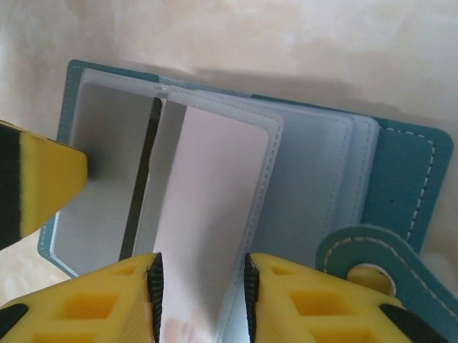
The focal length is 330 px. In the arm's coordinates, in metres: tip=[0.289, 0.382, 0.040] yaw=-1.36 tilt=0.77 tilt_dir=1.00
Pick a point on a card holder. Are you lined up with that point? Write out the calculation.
Card holder: at (409, 166)
Spot straight below the gripper: (226, 259)
Gap right in the picture ≈ 0.049 m
Gap up in the picture ≈ 0.028 m
Picture right, in the arm's axes = (cos(yaw), sin(yaw)) = (cos(-1.36), sin(-1.36)) = (0.209, -0.978)
Picture up, in the arm's axes = (-sin(yaw), cos(yaw)) = (0.978, 0.209)
Move = gap right × picture right + gap up × picture up = 0.049 × (0.209, -0.978) + 0.028 × (0.978, 0.209) = (0.038, -0.042) m
New position = tip + move = (0.289, 0.382) + (0.038, -0.042) = (0.327, 0.340) m
Distance to move = √(0.038² + (-0.042)²) = 0.057 m
Lined up (within 0.02 m)? 0.057 ≥ 0.02, so no
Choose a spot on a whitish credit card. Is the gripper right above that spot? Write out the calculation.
Whitish credit card: at (210, 200)
Spot straight below the gripper: (226, 259)
Gap right in the picture ≈ -0.005 m
Gap up in the picture ≈ 0.018 m
Picture right, in the arm's axes = (cos(yaw), sin(yaw)) = (cos(-1.36), sin(-1.36)) = (0.209, -0.978)
Picture up, in the arm's axes = (-sin(yaw), cos(yaw)) = (0.978, 0.209)
Move = gap right × picture right + gap up × picture up = -0.005 × (0.209, -0.978) + 0.018 × (0.978, 0.209) = (0.017, 0.009) m
New position = tip + move = (0.289, 0.382) + (0.017, 0.009) = (0.306, 0.391) m
Distance to move = √(0.017² + 0.009²) = 0.019 m
Lined up (within 0.02 m)? 0.019 < 0.02, so yes
